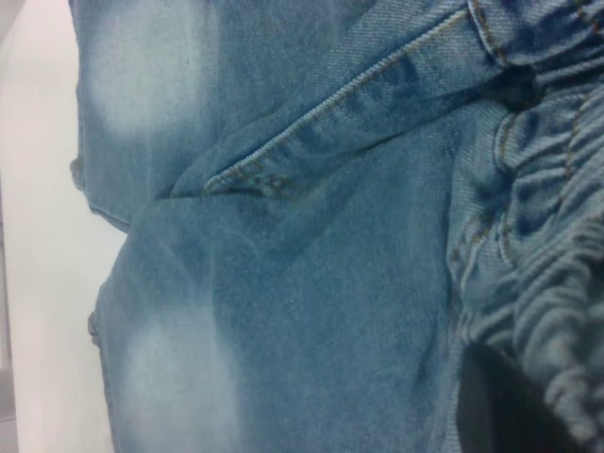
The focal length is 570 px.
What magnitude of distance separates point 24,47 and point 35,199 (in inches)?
7.53

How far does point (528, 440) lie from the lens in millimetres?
86

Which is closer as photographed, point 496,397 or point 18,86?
point 496,397

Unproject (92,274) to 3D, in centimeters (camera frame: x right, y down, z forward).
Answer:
(-20.5, 4.2, 57.9)

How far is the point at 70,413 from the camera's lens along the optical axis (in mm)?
670

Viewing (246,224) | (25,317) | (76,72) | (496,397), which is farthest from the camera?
(25,317)

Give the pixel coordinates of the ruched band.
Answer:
[557,350]

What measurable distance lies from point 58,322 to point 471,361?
65.6 cm

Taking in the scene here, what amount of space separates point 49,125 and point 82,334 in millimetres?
243

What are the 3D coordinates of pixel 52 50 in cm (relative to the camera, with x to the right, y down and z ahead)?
(-26.7, -19.9, 63.3)

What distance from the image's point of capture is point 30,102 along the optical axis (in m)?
0.722

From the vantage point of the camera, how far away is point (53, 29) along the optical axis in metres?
0.624

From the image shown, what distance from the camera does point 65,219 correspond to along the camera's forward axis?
0.637m

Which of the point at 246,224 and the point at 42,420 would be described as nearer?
the point at 246,224

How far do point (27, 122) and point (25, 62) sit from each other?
7.4 cm

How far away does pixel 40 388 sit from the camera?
29.90 inches

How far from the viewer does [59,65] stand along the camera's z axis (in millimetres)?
614

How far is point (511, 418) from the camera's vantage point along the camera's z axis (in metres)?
0.093
